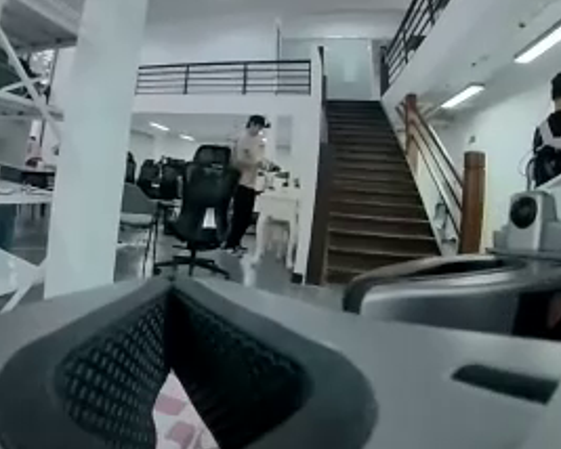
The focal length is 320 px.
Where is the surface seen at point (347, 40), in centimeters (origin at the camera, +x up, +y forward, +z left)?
(362.0, 602.5, -160.1)

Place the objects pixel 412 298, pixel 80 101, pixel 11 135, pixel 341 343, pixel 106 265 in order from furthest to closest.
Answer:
pixel 11 135, pixel 106 265, pixel 80 101, pixel 412 298, pixel 341 343

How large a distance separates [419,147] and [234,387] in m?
4.816

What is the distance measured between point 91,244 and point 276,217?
246.6 centimetres

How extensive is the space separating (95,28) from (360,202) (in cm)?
345.0

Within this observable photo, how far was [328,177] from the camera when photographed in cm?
291.8

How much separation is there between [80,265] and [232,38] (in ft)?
21.886

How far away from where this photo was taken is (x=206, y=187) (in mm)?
2412

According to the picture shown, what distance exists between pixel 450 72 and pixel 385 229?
2213mm

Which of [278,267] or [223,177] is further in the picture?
[278,267]

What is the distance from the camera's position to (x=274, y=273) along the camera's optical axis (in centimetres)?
319.9

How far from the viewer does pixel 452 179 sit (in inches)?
137.02

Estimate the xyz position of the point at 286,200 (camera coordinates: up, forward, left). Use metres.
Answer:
(0.249, 3.460, -0.070)

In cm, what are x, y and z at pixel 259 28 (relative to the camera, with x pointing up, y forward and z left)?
(423.3, 615.1, 23.0)

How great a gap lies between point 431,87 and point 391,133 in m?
1.062

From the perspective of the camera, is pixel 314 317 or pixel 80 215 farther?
pixel 80 215

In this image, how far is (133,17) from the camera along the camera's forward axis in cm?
114.2

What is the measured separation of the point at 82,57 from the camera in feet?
3.412

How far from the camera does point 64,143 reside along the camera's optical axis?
1086mm

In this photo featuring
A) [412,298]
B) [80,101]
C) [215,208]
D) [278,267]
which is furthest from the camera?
[278,267]

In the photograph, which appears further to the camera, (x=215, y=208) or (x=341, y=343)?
(x=215, y=208)

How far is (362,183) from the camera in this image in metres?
4.254

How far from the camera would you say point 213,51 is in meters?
6.451
